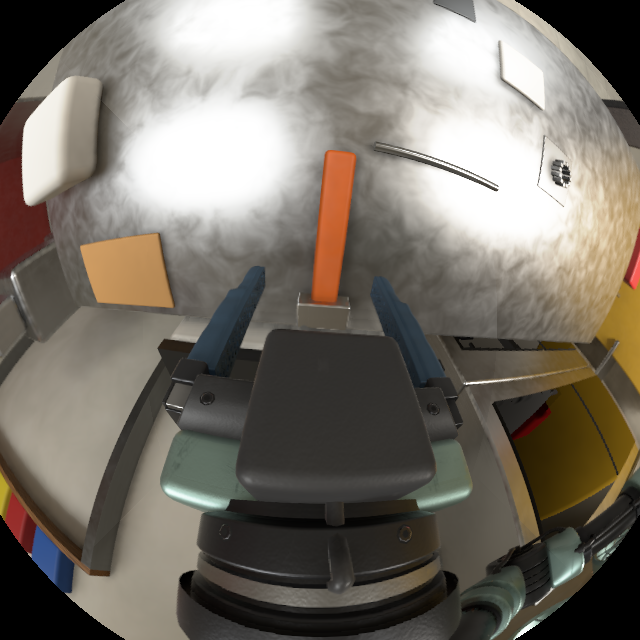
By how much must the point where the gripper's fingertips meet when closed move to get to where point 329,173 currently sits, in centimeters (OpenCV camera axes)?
(1.3, -16.8, 9.4)

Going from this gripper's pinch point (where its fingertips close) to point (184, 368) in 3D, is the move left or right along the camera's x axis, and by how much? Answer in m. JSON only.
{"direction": "left", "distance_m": 0.050}

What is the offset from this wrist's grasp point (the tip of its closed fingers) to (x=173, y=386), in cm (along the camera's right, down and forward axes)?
(-5.2, 5.3, -10.0)

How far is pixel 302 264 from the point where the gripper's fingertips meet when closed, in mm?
228

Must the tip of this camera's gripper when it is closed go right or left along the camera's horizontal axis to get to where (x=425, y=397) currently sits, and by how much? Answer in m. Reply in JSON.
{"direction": "right", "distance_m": 0.034}

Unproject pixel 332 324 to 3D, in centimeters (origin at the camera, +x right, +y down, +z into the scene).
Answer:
(2.2, 0.8, 39.1)

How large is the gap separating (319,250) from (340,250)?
0.103 feet

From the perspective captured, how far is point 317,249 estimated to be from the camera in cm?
32.8

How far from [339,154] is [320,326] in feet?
0.909

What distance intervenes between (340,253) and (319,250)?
3.2cm

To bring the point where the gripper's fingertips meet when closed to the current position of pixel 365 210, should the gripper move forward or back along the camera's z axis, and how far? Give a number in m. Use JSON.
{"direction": "forward", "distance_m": 0.160}

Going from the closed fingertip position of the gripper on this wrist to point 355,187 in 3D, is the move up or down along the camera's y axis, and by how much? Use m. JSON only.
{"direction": "up", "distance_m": 0.175}

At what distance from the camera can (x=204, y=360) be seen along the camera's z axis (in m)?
0.079

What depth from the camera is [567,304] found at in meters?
0.414

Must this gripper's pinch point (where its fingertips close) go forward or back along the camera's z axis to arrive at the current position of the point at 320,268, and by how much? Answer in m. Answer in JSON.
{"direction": "forward", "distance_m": 0.178}

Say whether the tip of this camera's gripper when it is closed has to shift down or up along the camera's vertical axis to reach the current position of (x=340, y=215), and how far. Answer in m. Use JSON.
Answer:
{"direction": "up", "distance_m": 0.118}

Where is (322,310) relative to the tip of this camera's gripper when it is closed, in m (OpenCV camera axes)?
(0.005, 0.014, 0.208)

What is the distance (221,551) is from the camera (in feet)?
0.072

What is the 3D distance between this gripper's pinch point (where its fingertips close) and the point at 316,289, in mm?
201

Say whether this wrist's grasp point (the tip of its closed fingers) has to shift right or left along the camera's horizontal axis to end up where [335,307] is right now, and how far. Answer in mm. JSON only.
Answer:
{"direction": "right", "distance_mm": 26}
